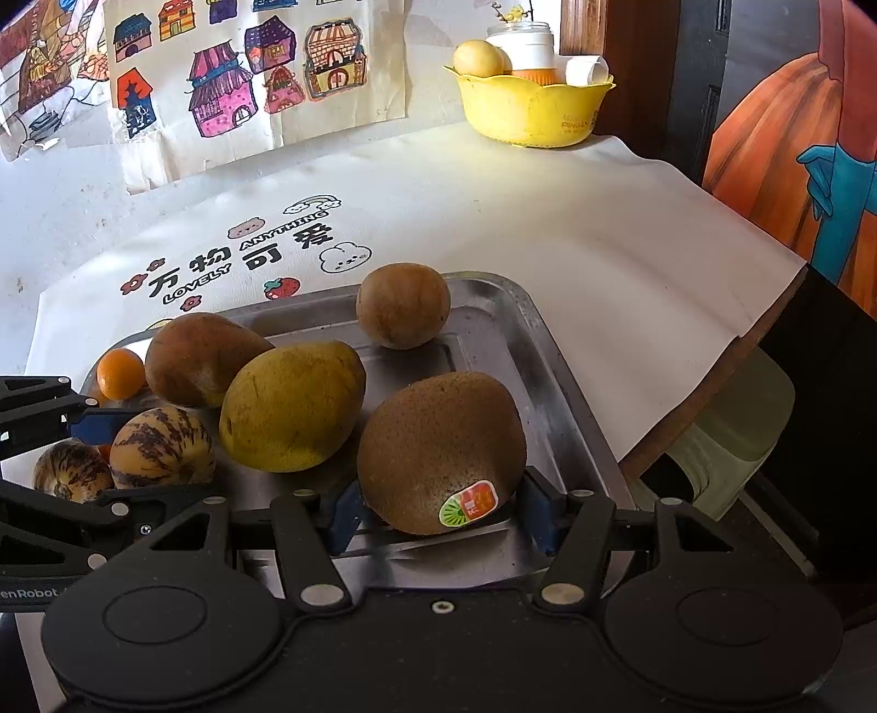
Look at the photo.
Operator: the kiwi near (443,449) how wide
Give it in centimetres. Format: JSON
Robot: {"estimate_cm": 5.4}
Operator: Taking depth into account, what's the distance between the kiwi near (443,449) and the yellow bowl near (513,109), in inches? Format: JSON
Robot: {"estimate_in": 16.9}
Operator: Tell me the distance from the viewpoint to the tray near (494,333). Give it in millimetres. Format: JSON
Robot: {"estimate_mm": 236}
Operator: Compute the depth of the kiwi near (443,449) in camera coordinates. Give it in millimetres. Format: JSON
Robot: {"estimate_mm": 116}
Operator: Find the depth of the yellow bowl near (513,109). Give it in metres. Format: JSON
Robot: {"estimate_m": 0.386}
